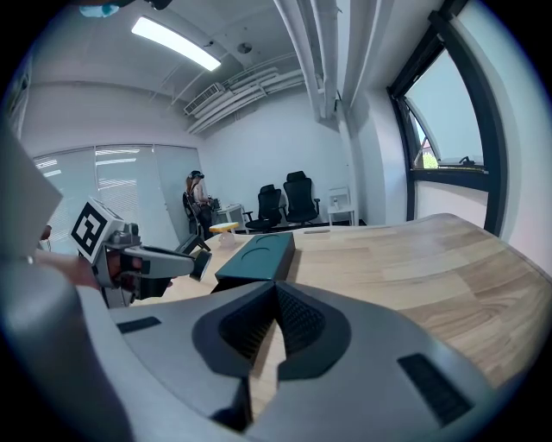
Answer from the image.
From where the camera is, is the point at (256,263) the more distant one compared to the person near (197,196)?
No

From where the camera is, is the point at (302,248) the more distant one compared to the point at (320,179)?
No

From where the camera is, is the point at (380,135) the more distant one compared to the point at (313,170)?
No

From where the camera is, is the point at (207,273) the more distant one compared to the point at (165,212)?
No

